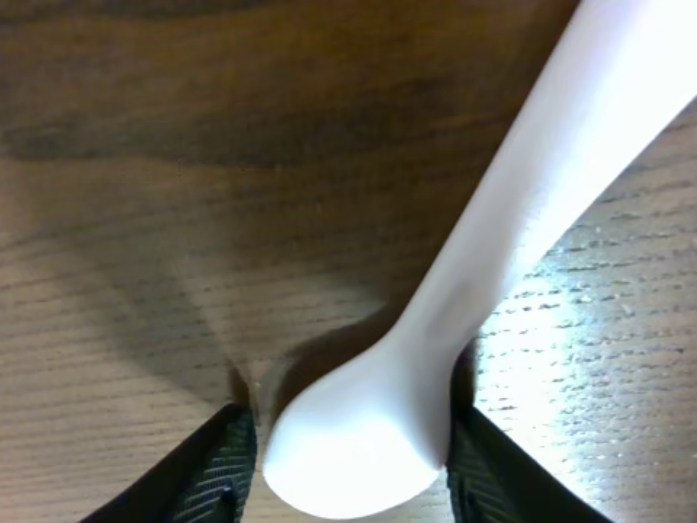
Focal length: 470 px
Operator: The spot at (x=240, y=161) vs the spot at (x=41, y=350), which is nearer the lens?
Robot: Going with the spot at (x=240, y=161).
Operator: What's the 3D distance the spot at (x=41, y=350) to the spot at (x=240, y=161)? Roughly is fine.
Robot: Approximately 2 inches.
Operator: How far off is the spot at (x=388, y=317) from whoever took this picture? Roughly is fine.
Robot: 3 inches.
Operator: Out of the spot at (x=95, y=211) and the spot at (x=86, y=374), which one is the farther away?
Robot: The spot at (x=86, y=374) is farther.
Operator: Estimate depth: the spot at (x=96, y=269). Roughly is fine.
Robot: Somewhere near 3 inches.
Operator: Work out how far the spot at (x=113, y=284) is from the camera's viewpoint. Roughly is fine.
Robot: Approximately 3 inches.
